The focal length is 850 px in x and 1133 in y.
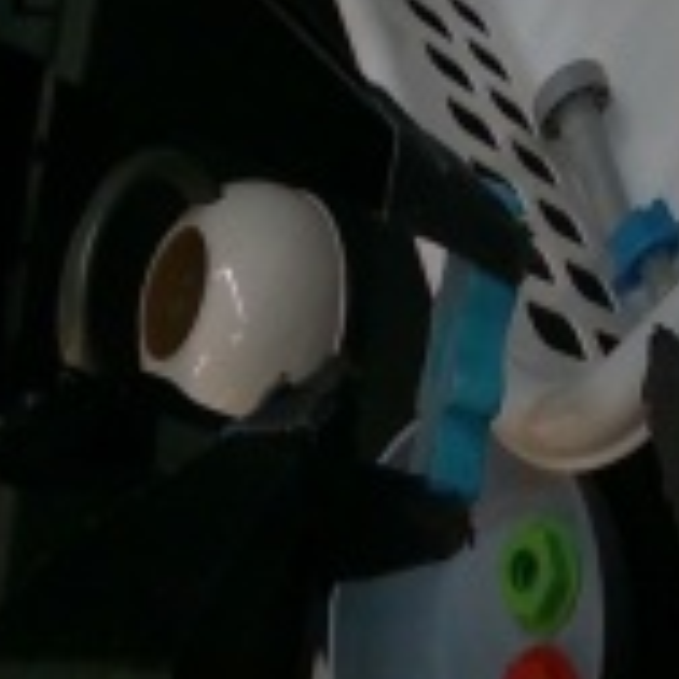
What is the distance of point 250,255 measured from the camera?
1.394ft

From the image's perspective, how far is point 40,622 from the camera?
3.20 inches

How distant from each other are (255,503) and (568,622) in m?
0.24

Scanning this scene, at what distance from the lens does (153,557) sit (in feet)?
0.29

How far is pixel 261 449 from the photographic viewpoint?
0.11 meters

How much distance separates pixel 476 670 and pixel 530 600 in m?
0.04

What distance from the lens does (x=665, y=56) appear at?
0.33 metres

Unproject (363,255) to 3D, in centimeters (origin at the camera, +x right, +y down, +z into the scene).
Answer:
(1.3, -3.3, 44.0)

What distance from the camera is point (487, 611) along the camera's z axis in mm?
335

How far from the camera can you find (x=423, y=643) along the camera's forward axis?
1.128 feet

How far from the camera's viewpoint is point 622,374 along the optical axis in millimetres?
199

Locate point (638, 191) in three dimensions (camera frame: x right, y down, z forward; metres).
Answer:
(0.120, -0.045, 0.327)

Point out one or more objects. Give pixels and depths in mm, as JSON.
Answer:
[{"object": "gear", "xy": [563, 579], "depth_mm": 309}]

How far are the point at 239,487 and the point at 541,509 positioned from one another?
0.24 metres
